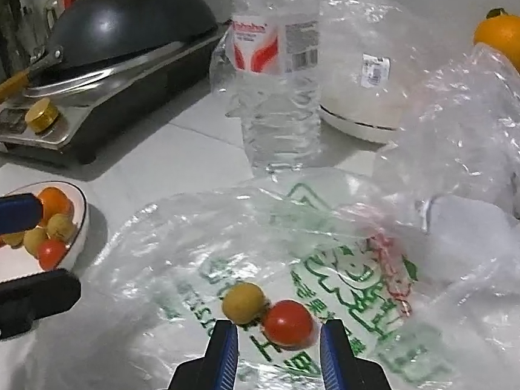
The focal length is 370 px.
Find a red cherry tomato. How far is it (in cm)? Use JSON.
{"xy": [288, 323], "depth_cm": 20.6}
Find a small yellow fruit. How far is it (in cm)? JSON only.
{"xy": [244, 301], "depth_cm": 22.1}
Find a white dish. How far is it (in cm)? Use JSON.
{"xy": [9, 263], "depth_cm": 27.6}
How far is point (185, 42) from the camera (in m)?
0.48
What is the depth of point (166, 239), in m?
0.25
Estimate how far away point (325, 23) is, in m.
0.33
